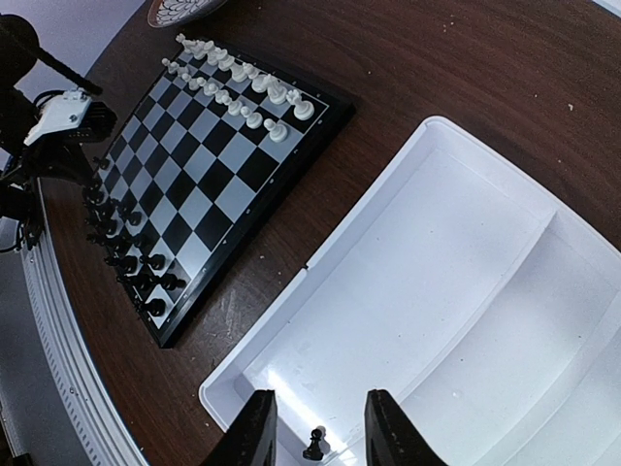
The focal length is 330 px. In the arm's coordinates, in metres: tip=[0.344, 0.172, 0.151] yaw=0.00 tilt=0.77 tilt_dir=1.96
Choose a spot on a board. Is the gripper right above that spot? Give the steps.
Board: pixel (204, 177)
Spot straight below the gripper: (389, 359)
Error right in the image ≈ -0.158 m
Error up in the image ≈ 0.160 m
Image right, in the arm's axes = (cos(yaw), sin(yaw)) = (cos(0.00), sin(0.00)) = (1.000, 0.000)
Image up, in the arm's axes = (-sin(yaw), cos(yaw)) = (0.000, 1.000)
Move = error right * image right + error up * image up = -0.158 * (1.000, 0.000) + 0.160 * (0.000, 1.000) = (-0.158, 0.160) m
Goal = tip + move = (0.344, 0.172) + (-0.158, 0.160) = (0.186, 0.332) m
Length of the move = sqrt((-0.158)^2 + 0.160^2) = 0.225 m
Lined up (within 0.02 m)? 0.225 >= 0.02, so no
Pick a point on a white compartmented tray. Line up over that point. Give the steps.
White compartmented tray: pixel (460, 295)
Spot straight below the gripper: (389, 359)
Error right in the image ≈ 0.052 m
Error up in the image ≈ 0.041 m
Image right, in the arm's axes = (cos(yaw), sin(yaw)) = (cos(0.00), sin(0.00)) = (1.000, 0.000)
Image up, in the arm's axes = (-sin(yaw), cos(yaw)) = (0.000, 1.000)
Move = error right * image right + error up * image up = 0.052 * (1.000, 0.000) + 0.041 * (0.000, 1.000) = (0.052, 0.041) m
Goal = tip + move = (0.344, 0.172) + (0.052, 0.041) = (0.396, 0.213) m
Length of the move = sqrt(0.052^2 + 0.041^2) = 0.066 m
Lined up to begin with (within 0.02 m)? 0.066 >= 0.02, so no
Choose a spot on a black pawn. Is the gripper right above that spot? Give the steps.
Black pawn: pixel (313, 453)
Spot straight below the gripper: (389, 359)
Error right in the image ≈ -0.055 m
Error up in the image ≈ -0.074 m
Image right, in the arm's axes = (cos(yaw), sin(yaw)) = (cos(0.00), sin(0.00)) = (1.000, 0.000)
Image up, in the arm's axes = (-sin(yaw), cos(yaw)) = (0.000, 1.000)
Move = error right * image right + error up * image up = -0.055 * (1.000, 0.000) + (-0.074) * (0.000, 1.000) = (-0.055, -0.074) m
Goal = tip + move = (0.344, 0.172) + (-0.055, -0.074) = (0.289, 0.098) m
Length of the move = sqrt((-0.055)^2 + (-0.074)^2) = 0.092 m
Lined up (within 0.02 m)? 0.092 >= 0.02, so no
